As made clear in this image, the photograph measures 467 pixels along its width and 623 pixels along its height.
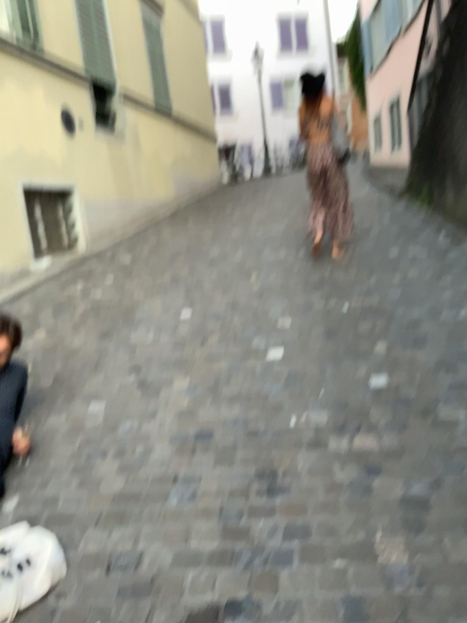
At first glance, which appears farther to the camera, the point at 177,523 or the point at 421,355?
the point at 421,355

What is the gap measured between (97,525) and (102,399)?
978mm

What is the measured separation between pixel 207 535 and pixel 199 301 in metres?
2.14

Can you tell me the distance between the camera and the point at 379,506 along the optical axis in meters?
1.87

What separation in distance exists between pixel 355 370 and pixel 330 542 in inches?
46.8

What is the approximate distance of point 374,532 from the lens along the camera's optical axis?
1747mm

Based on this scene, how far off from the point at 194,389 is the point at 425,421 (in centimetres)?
113

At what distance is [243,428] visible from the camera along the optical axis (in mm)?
2346

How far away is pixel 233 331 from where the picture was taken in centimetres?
340

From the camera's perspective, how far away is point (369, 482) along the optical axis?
6.51ft

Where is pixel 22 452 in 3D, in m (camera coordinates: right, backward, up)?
(-0.87, -2.16, -0.61)

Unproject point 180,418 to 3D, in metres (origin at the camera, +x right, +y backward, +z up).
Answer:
(-0.25, -2.50, -0.54)

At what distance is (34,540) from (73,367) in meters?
1.59

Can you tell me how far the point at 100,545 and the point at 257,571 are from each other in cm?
55

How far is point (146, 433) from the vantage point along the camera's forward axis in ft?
7.97

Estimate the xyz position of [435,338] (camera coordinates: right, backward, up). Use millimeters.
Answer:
(1160, -3004, -192)

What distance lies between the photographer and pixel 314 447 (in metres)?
2.18

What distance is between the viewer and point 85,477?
2158 millimetres

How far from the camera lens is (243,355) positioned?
3055 millimetres

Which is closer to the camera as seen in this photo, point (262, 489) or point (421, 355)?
point (262, 489)
